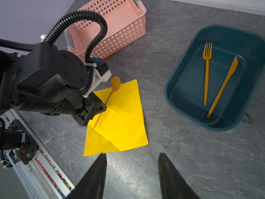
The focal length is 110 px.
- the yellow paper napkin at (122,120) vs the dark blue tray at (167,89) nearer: the dark blue tray
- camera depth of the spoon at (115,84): 38.4 cm
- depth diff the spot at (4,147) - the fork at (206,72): 6.0 cm
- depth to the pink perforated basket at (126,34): 38.2 cm
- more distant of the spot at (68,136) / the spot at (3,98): the spot at (68,136)
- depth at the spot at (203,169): 27.9 cm
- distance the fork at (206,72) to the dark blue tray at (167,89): 13.8 cm
